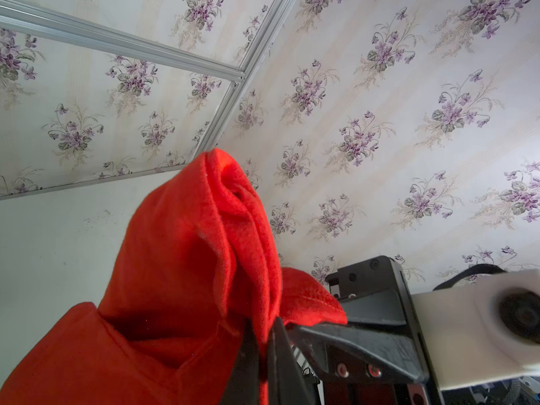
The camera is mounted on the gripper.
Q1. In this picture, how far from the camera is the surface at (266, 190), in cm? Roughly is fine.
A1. Estimated at 86 cm.

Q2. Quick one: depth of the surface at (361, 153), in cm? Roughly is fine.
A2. It's about 67 cm away.

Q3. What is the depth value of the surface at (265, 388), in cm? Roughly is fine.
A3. About 7 cm.

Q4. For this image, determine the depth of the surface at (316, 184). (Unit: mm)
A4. 761 mm, roughly.

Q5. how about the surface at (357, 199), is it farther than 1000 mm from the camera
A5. no

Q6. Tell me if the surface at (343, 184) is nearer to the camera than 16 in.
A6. no

